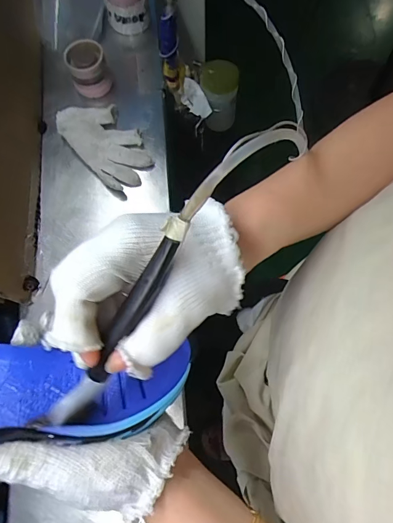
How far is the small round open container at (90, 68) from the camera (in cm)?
65.8
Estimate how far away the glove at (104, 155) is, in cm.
63.3
